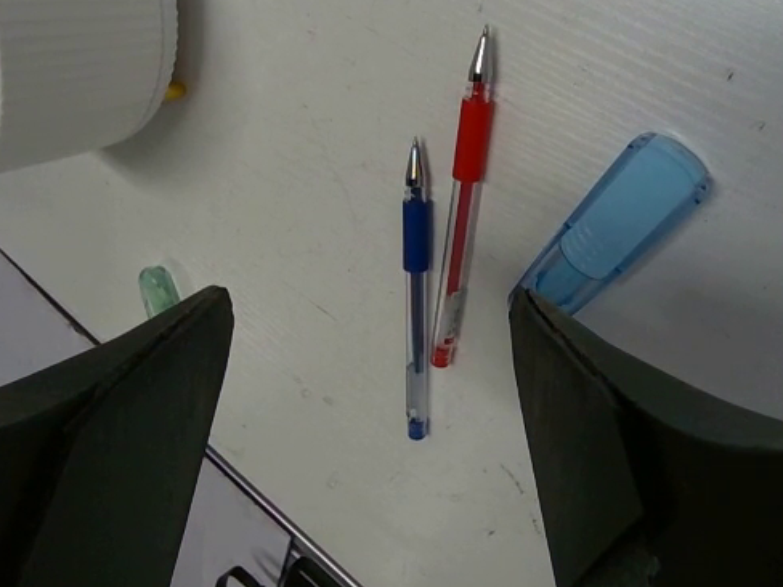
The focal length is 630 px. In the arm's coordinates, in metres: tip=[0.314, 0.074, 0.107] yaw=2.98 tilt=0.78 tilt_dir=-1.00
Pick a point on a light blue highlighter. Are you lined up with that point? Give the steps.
Light blue highlighter: pixel (650, 190)
Where the gripper would land if it went straight down: (530, 205)
Error right in the image ≈ 0.042 m
Error up in the image ≈ 0.015 m
Image right, in the arm's axes = (cos(yaw), sin(yaw)) = (cos(2.98), sin(2.98)) = (-0.987, 0.161)
Image up, in the arm's axes = (-sin(yaw), cos(yaw)) = (-0.161, -0.987)
Move = error right * image right + error up * image up = 0.042 * (-0.987, 0.161) + 0.015 * (-0.161, -0.987) = (-0.044, -0.008) m
Goal = tip + move = (0.314, 0.074) + (-0.044, -0.008) = (0.270, 0.066) m
Distance to move = sqrt((-0.044)^2 + (-0.008)^2) = 0.045 m
Lined up (within 0.02 m)? 0.045 >= 0.02, so no
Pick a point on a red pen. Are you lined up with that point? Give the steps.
Red pen: pixel (477, 106)
Where the gripper would land if it went straight down: (530, 205)
Error right in the image ≈ -0.019 m
Error up in the image ≈ 0.034 m
Image right, in the arm's axes = (cos(yaw), sin(yaw)) = (cos(2.98), sin(2.98)) = (-0.987, 0.161)
Image up, in the arm's axes = (-sin(yaw), cos(yaw)) = (-0.161, -0.987)
Move = error right * image right + error up * image up = -0.019 * (-0.987, 0.161) + 0.034 * (-0.161, -0.987) = (0.013, -0.037) m
Goal = tip + move = (0.314, 0.074) + (0.013, -0.037) = (0.327, 0.037) m
Distance to move = sqrt(0.013^2 + (-0.037)^2) = 0.039 m
Lined up (within 0.02 m)? 0.039 >= 0.02, so no
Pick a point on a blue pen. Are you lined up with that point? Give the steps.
Blue pen: pixel (416, 194)
Where the gripper would land if it went straight down: (530, 205)
Error right in the image ≈ -0.045 m
Error up in the image ≈ -0.002 m
Image right, in the arm's axes = (cos(yaw), sin(yaw)) = (cos(2.98), sin(2.98)) = (-0.987, 0.161)
Image up, in the arm's axes = (-sin(yaw), cos(yaw)) = (-0.161, -0.987)
Move = error right * image right + error up * image up = -0.045 * (-0.987, 0.161) + (-0.002) * (-0.161, -0.987) = (0.045, -0.005) m
Goal = tip + move = (0.314, 0.074) + (0.045, -0.005) = (0.359, 0.069) m
Distance to move = sqrt(0.045^2 + (-0.005)^2) = 0.045 m
Lined up (within 0.02 m)? 0.045 >= 0.02, so no
